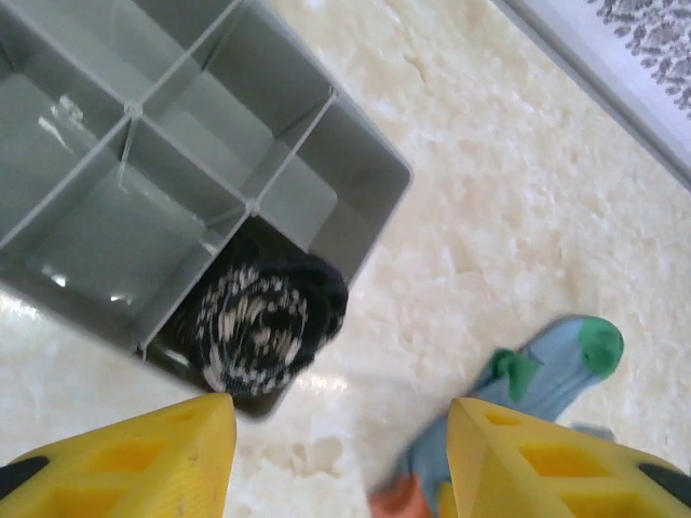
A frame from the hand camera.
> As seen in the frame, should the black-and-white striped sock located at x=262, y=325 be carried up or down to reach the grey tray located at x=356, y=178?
up
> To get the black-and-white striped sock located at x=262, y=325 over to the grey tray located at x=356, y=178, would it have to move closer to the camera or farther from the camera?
farther
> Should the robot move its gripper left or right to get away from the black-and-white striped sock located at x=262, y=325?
right
